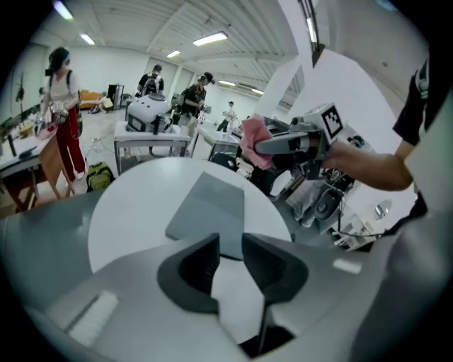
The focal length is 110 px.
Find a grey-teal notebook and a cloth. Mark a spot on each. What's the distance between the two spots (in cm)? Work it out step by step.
Grey-teal notebook: at (209, 208), depth ≈ 25.6 cm
Cloth: at (253, 141), depth ≈ 18.9 cm
Difference across the image ≈ 17.0 cm
Depth difference = 25.6 - 18.9 = 6.7 cm
Straight-line distance = sqrt(difference across the image^2 + depth difference^2) = sqrt(17.0^2 + 6.7^2) = 18.3 cm
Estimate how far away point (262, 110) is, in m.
1.695
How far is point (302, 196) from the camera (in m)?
1.878
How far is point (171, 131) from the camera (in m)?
1.112
